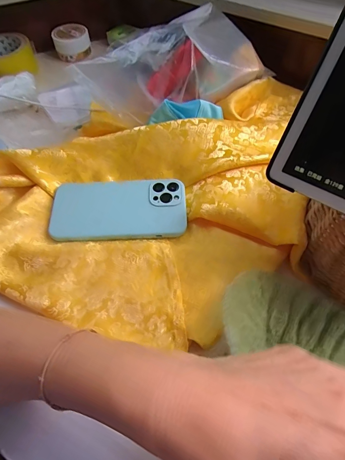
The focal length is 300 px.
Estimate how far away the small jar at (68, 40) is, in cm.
56.6
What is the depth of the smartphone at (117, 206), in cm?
37.0
